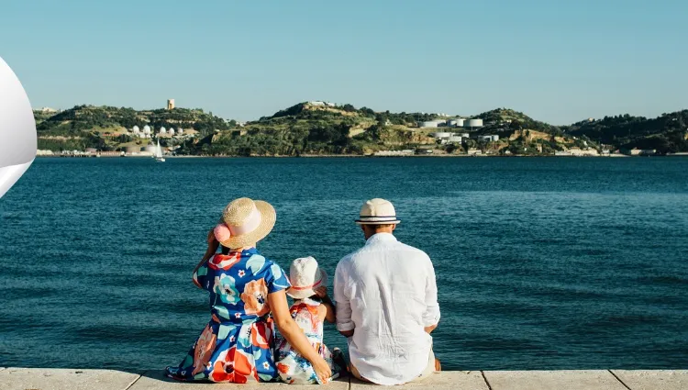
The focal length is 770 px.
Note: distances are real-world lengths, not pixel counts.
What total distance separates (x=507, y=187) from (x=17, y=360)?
67.3m

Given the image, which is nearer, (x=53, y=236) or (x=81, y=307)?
(x=81, y=307)

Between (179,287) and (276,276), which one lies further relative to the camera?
(179,287)

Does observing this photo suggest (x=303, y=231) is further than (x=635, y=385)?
Yes

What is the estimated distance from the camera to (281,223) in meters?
38.2

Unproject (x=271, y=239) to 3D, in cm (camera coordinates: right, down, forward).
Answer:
(-288, 176, 3084)

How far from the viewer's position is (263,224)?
5285 mm

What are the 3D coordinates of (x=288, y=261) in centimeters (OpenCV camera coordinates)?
(-180, 214, 2497)

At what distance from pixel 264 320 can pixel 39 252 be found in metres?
23.5

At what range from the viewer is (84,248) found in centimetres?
2812

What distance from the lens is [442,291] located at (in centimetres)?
1884

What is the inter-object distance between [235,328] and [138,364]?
25.7 ft

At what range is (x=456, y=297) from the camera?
18.0m

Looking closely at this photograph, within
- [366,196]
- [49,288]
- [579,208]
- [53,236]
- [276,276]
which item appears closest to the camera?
[276,276]

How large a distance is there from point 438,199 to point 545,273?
35.8 m

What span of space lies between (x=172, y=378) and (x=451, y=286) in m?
14.5

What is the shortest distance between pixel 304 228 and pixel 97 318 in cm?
1988

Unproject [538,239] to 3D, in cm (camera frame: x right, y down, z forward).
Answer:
(769, 178, 3052)

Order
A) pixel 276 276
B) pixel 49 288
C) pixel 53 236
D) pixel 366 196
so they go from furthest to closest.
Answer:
1. pixel 366 196
2. pixel 53 236
3. pixel 49 288
4. pixel 276 276

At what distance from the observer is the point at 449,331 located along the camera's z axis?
48.2 ft

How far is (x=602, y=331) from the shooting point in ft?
48.9

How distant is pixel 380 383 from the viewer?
536 cm

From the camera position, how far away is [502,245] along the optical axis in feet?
94.2
